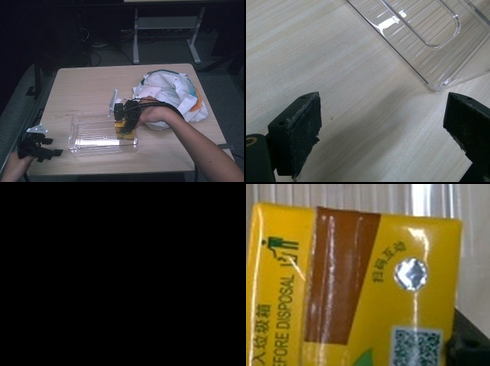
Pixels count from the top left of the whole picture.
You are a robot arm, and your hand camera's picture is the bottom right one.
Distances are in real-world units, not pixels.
From pixel [446, 186] to pixel [398, 201] it is 3.2 centimeters.
The distance between the lens and pixel [465, 241] is 24.7 centimeters.
From the lens, pixel [446, 186] is about 24.5 centimeters away.
The actual distance between pixel [402, 210] and pixel [420, 196] is close to 1.5 centimeters.
Pixel [402, 210] has a depth from the camera of 23.6 centimeters.
The distance separating pixel [380, 210] and pixel [465, 241] is roughly 5.7 centimeters.
